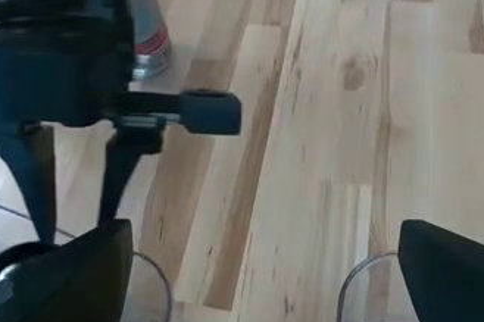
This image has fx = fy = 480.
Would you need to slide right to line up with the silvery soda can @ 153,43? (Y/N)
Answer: N
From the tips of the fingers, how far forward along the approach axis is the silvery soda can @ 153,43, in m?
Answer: 0.340 meters or so.
